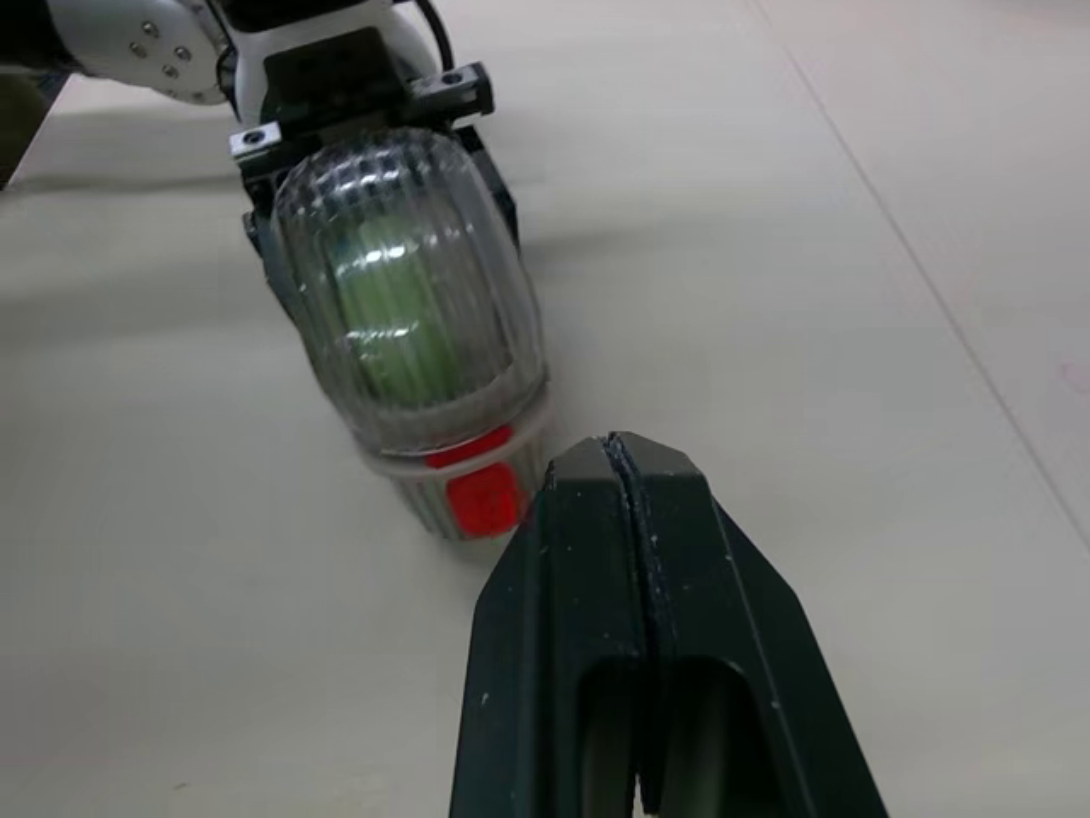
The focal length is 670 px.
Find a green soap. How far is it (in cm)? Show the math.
Location: (399, 336)
Edge pixels: (360, 226), (422, 404)
Size in pixels = sqrt((422 - 360)^2 + (404 - 226)^2) = 188 px
True size ≈ 4.0 cm
Depth = focal length * true size / size in pixels = 670 * 4.0 / 188 = 14.3 cm
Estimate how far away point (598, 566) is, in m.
0.06
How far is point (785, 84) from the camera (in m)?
0.34
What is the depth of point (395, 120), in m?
0.19
